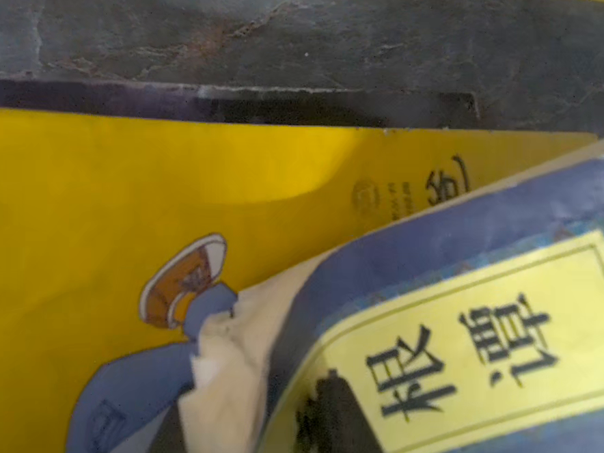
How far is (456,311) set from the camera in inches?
3.75

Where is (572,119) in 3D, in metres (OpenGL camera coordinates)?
(0.107, 0.042, -0.194)

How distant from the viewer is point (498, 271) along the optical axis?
0.095 m

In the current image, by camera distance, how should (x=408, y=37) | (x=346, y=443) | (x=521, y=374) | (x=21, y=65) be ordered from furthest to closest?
(x=408, y=37) > (x=21, y=65) > (x=521, y=374) > (x=346, y=443)

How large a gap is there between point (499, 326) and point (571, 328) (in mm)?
14

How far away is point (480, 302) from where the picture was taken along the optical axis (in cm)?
9.6

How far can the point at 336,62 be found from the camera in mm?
175

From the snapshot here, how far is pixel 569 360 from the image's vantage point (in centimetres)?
9.7

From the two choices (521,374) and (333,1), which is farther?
(333,1)

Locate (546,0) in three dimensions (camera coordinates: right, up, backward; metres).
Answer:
(0.099, 0.087, -0.189)

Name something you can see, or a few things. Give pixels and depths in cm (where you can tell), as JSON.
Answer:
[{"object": "yellow book", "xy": [14, 276]}, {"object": "yellow title label", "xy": [504, 334], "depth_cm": 9.7}]

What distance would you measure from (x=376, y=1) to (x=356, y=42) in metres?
0.018

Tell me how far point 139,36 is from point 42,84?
0.130ft

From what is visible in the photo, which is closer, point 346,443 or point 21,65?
point 346,443

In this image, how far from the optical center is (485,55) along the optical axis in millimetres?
186

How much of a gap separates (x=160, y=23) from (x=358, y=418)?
0.142m

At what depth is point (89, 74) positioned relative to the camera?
0.519 feet

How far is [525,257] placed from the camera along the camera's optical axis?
94 mm
